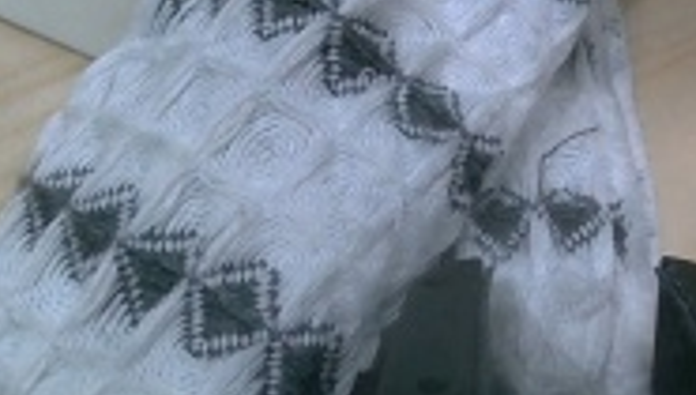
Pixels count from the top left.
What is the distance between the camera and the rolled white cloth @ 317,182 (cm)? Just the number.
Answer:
8.8
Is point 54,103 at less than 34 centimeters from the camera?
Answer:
yep
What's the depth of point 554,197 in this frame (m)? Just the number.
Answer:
0.109
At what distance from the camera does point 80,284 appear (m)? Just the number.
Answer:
0.088
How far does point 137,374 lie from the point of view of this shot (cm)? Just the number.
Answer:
8.3
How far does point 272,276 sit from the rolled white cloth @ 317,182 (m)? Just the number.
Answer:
0.011
